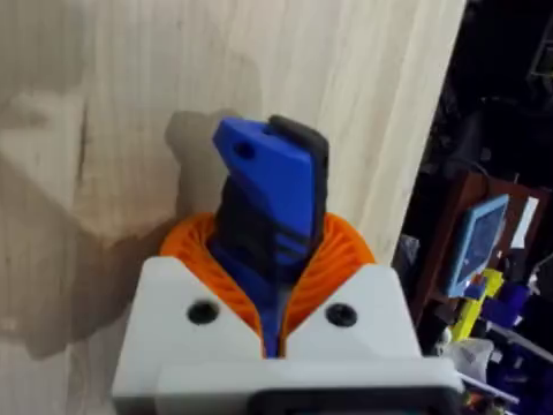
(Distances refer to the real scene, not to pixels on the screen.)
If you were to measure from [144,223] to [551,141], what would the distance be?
239.4cm

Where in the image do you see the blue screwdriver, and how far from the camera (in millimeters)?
(263, 173), 158 millimeters

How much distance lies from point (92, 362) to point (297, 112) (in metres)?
0.16

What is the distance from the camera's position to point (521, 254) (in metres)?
1.85

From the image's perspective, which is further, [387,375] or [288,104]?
[288,104]

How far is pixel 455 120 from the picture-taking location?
6.901 feet

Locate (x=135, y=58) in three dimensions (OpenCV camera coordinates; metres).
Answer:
(-0.051, -0.054, 0.149)

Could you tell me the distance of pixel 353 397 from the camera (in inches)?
4.12

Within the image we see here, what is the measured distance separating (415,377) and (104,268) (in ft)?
0.40

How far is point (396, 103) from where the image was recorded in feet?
1.05

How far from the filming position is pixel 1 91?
4.73 inches

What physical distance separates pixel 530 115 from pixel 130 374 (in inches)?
93.97

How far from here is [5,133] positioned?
125 mm

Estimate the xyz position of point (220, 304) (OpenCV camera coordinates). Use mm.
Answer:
(-18, 31, 135)

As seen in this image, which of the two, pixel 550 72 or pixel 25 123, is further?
pixel 550 72

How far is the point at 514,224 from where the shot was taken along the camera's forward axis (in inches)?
66.44

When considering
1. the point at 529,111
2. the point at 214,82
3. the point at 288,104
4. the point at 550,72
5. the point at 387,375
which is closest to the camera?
the point at 387,375

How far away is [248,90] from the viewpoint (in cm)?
19.7
